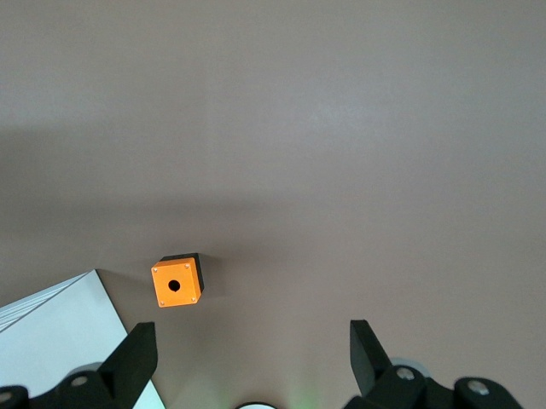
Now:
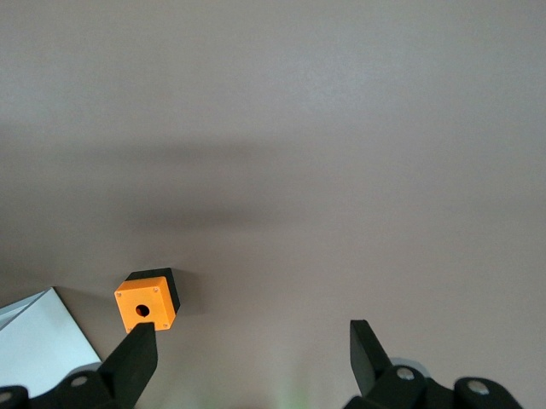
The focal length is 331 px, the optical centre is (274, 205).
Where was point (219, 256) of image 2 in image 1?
[240, 241]
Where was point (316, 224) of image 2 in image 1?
[323, 214]
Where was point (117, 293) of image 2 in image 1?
[153, 269]
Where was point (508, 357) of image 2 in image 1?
[498, 340]
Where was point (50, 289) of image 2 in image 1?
[92, 271]
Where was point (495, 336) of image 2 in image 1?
[484, 319]
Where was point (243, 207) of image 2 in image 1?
[261, 198]
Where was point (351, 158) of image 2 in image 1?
[351, 157]
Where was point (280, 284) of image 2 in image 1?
[292, 268]
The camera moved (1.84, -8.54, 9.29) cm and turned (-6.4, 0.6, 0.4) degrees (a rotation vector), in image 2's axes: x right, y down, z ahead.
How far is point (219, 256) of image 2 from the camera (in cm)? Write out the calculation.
Same point in image 1: (240, 241)
Lens distortion: small
Corrected for the turn = (240, 241) rotated by (6.4, -0.6, -0.4) degrees = (237, 204)
Disparity in y = 204 - 256 = -52 px
Pixels from centre = 204 - 205 = -1 px
Depth = (focal length * move down - pixels from centre * move ahead) / disparity = (331 * (-8.54) - (-1) * 9.29) / (-52) = (-2826.74 - (-9.29)) / (-52) = -2817.45 / (-52) = 54.2 cm
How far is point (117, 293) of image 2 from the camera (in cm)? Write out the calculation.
Same point in image 1: (153, 269)
Lens distortion: small
Corrected for the turn = (153, 269) rotated by (6.4, -0.6, -0.4) degrees = (151, 232)
Disparity in y = 232 - 293 = -61 px
Pixels from centre = 232 - 205 = 27 px
Depth = (focal length * move down - pixels from centre * move ahead) / disparity = (331 * (-8.54) - 27 * 9.29) / (-61) = (-2826.74 - 250.83) / (-61) = -3077.57 / (-61) = 50.5 cm
